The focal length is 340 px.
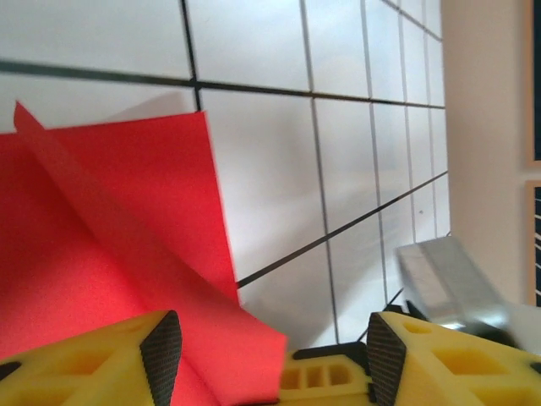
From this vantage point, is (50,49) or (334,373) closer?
(50,49)

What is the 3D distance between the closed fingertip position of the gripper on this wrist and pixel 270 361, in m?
0.047

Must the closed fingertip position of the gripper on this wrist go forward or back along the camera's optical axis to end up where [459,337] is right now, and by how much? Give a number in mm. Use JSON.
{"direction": "back", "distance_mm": 20}

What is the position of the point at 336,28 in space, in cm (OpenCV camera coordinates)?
(5.1, -13.4, 25.1)

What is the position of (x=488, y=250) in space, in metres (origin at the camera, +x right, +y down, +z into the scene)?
(0.382, 0.080, 0.578)

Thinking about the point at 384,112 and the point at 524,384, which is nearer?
the point at 524,384

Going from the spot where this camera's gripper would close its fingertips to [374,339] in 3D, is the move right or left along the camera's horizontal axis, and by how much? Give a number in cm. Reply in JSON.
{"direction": "right", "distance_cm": 2.7}

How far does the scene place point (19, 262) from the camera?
3.96 inches

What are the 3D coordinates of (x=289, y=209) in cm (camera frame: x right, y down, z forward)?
(1.3, 0.3, 20.7)

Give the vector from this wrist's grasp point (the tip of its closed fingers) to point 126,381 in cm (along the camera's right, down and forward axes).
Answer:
(-2.8, -0.1, -3.1)

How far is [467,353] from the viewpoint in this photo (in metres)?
0.069

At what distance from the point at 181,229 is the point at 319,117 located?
137 mm

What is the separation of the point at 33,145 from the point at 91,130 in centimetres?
2.0

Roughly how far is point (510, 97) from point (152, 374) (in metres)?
0.638

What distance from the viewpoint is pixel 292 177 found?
0.688 ft

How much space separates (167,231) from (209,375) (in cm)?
6.3

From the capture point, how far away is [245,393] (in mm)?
147

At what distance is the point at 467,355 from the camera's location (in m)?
0.069

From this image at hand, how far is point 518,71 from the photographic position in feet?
1.672

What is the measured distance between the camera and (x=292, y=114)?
20.9 cm

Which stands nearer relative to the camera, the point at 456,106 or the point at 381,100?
the point at 381,100

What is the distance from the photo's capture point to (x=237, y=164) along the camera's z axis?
0.565ft

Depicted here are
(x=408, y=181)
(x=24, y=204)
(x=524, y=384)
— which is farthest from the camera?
(x=408, y=181)

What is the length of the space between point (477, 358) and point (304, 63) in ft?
0.645

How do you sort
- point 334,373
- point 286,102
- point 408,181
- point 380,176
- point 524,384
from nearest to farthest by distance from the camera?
1. point 524,384
2. point 334,373
3. point 286,102
4. point 380,176
5. point 408,181

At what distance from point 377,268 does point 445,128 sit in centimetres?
32.5

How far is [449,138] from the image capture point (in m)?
0.574
